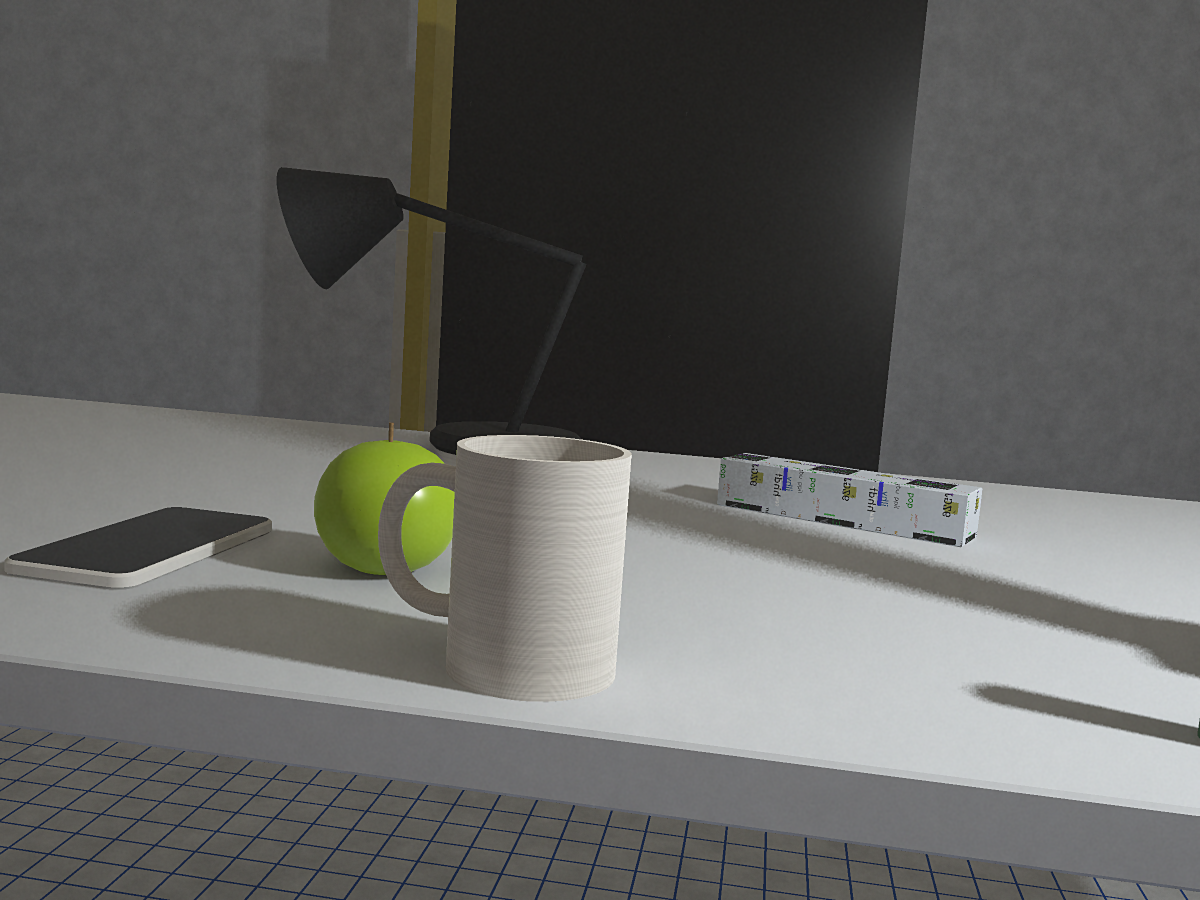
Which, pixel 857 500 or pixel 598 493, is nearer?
pixel 598 493

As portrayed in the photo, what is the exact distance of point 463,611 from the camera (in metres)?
0.443

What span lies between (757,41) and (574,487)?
170.4 centimetres

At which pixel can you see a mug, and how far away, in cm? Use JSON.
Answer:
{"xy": [524, 563], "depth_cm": 42.7}

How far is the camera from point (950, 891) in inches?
59.36

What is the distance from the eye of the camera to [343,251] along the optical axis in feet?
3.367

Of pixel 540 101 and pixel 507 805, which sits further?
pixel 540 101

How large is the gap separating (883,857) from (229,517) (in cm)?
123.0

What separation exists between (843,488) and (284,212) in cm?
54.6

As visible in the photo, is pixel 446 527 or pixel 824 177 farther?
pixel 824 177

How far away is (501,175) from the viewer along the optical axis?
2.044 m

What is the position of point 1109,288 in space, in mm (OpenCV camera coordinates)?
(1682, -533, 3699)

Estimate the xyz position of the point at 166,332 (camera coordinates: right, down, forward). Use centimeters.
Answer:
(-140.1, -38.0, 362.2)

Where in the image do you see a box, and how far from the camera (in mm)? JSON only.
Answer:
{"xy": [851, 498], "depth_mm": 812}

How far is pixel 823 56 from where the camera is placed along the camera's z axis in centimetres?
192.9

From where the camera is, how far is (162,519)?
2.159ft

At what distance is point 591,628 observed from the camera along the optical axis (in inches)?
17.34

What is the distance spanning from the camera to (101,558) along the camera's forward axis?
0.565 m

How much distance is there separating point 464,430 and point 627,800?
0.678m
